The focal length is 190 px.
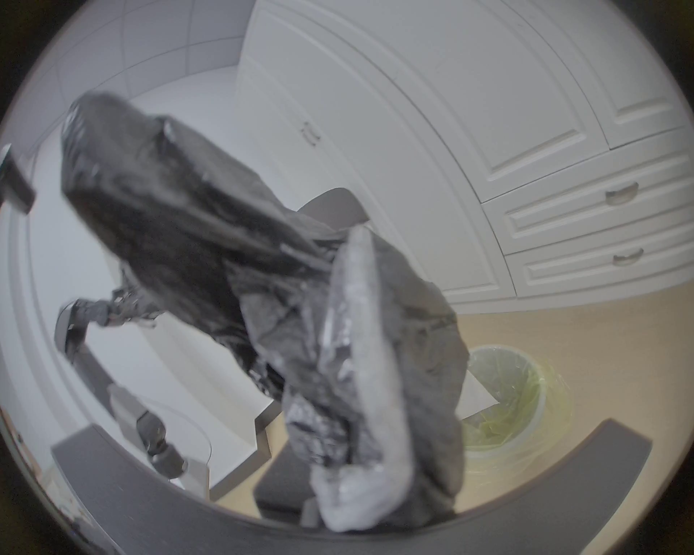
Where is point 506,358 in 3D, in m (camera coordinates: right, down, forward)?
(0.314, 0.158, 0.284)

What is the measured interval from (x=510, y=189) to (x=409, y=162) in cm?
31.5

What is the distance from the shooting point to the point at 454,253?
0.62 meters

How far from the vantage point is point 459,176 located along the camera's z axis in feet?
1.48

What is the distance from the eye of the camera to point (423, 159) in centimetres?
49.5

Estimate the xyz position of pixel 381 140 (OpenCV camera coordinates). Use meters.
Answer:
(0.116, -0.463, 0.536)

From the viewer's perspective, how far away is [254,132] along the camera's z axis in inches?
37.21

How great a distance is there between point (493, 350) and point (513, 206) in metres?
0.38

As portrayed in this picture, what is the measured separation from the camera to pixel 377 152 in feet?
1.89

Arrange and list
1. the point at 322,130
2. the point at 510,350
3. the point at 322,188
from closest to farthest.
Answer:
the point at 510,350 < the point at 322,130 < the point at 322,188

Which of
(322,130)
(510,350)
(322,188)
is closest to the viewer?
(510,350)

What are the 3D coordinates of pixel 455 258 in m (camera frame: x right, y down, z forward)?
(0.401, -0.073, 0.633)

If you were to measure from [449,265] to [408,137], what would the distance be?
0.47 metres

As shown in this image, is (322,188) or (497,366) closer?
(497,366)

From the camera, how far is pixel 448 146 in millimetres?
418

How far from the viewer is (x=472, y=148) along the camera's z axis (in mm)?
378

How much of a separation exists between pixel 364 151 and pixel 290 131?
0.47 meters

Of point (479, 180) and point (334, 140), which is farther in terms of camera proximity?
point (334, 140)

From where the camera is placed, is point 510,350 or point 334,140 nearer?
point 510,350

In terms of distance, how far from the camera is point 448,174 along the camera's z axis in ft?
1.54

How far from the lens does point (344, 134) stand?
0.61 m

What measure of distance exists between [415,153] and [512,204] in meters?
0.32

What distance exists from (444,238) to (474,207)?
163 mm
